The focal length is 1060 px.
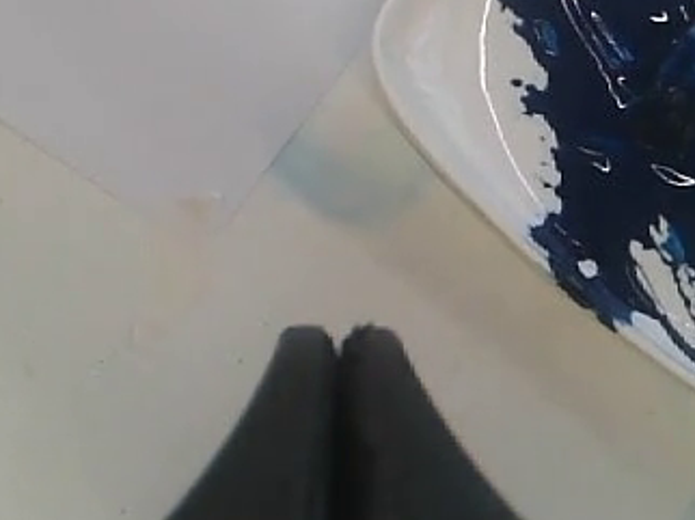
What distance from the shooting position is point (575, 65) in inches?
14.95

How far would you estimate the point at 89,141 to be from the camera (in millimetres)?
337

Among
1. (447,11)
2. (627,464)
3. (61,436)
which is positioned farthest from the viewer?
(447,11)

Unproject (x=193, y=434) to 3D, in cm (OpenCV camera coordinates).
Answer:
(-4.4, 4.9, 31.0)

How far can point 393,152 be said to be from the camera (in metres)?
0.35

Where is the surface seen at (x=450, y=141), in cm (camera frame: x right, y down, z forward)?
(3.4, -3.9, 34.8)

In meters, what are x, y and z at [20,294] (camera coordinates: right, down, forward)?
(-0.096, 0.010, 0.315)

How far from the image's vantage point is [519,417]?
1.086ft

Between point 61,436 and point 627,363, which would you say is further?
point 627,363

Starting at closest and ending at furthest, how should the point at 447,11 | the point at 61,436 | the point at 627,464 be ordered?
the point at 61,436 < the point at 627,464 < the point at 447,11

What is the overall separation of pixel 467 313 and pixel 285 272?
0.06 m

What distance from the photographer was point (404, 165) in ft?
1.16

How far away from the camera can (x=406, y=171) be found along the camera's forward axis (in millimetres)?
354

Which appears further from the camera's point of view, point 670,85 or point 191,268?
point 670,85

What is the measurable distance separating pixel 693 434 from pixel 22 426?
200 mm

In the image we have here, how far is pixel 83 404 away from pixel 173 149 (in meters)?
0.09

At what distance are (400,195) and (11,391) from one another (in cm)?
13.4

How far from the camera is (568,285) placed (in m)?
0.33

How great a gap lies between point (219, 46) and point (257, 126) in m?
0.03

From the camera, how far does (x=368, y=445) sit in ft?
0.31

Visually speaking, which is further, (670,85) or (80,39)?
(670,85)

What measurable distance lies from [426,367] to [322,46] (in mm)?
116

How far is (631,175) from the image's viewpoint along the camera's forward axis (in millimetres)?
367
